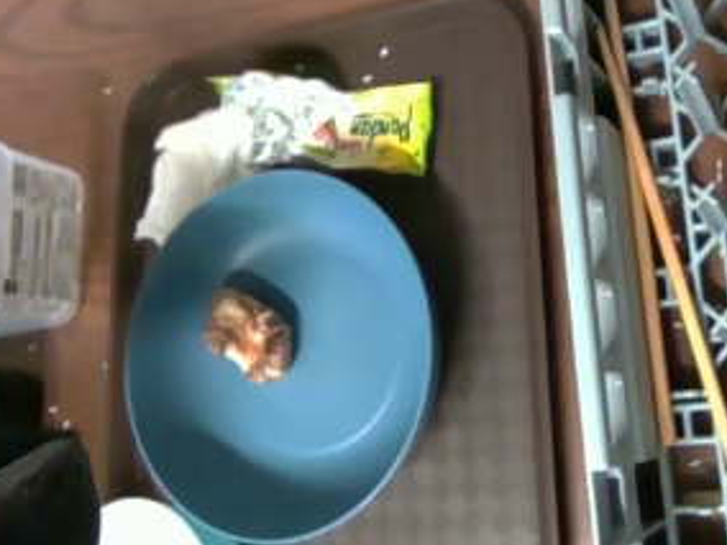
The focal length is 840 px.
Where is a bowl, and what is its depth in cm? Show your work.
Position in the image: (275, 454)
Edge pixels: (280, 172), (280, 543)
Size in pixels = 543 − 172 = 371 px
True size ≈ 20.2 cm
Depth = focal length × true size ÷ size in pixels = 840 × 20.2 ÷ 371 = 45.7 cm
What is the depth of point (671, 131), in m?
0.43
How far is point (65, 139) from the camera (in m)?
0.62
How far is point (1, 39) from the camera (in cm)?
67.4
